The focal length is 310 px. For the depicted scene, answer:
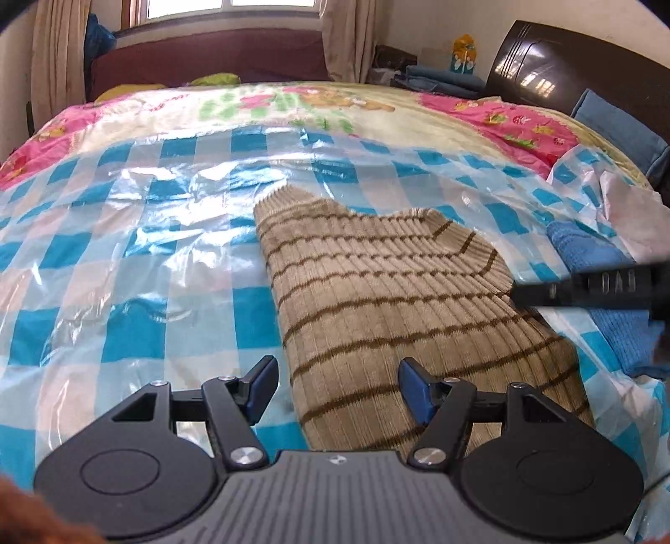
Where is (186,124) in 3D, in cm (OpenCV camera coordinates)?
(-32.4, -35.6, 54.7)

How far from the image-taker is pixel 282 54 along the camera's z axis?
157.7 cm

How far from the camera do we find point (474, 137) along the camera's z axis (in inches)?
28.07

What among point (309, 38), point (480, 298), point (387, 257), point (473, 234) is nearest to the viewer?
point (480, 298)

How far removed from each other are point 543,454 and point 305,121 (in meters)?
0.589

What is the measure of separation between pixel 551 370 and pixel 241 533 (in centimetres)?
20.1

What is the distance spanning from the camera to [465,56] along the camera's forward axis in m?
1.357

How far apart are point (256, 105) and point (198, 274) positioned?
623 mm

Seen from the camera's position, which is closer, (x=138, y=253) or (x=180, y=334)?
(x=180, y=334)

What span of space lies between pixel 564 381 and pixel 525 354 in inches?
1.36

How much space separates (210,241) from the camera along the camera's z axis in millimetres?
290

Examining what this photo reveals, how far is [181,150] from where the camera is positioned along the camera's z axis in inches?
16.03

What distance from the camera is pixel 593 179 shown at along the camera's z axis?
55.0 centimetres

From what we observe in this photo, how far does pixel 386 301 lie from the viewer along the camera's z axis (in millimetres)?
189

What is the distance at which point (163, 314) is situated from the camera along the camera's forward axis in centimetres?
22.2

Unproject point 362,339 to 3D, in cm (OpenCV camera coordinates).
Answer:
(1.3, 2.6, 16.8)

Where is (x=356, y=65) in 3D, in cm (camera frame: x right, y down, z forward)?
(12.1, -145.5, 164.0)

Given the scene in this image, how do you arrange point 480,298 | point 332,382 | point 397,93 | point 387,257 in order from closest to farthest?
point 332,382 → point 480,298 → point 387,257 → point 397,93

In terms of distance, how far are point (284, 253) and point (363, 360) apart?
4.28 inches

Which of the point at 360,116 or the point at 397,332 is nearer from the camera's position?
the point at 397,332

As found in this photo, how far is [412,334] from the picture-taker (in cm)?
17.5

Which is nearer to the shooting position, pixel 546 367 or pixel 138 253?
pixel 546 367

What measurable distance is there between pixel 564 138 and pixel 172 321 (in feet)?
3.254
